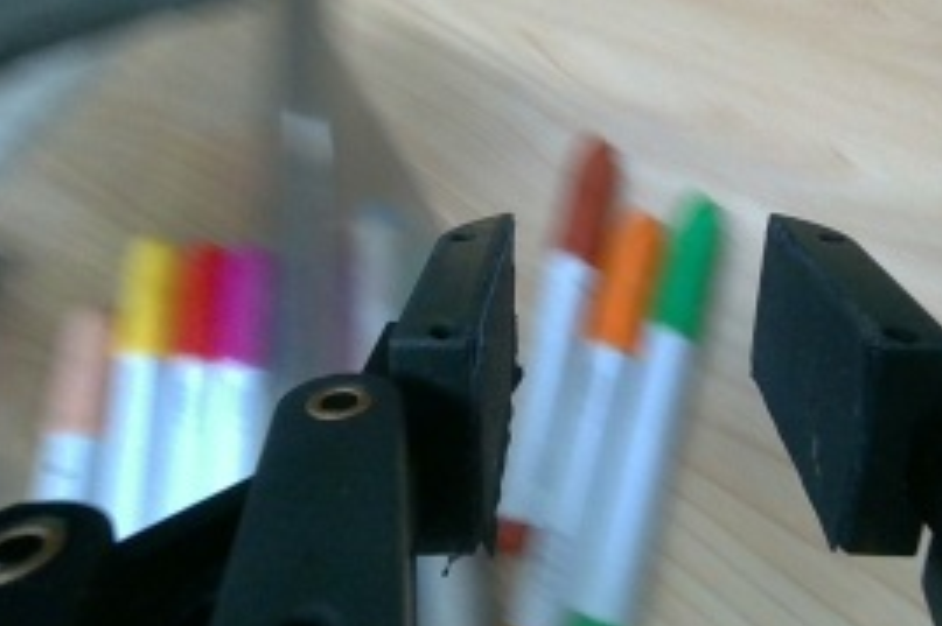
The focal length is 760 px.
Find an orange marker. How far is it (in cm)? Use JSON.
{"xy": [632, 257], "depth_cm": 23.6}
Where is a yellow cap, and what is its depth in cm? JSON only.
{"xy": [148, 274], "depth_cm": 26.7}
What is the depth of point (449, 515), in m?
0.08
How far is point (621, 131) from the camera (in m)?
0.28
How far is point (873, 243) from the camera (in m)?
0.23
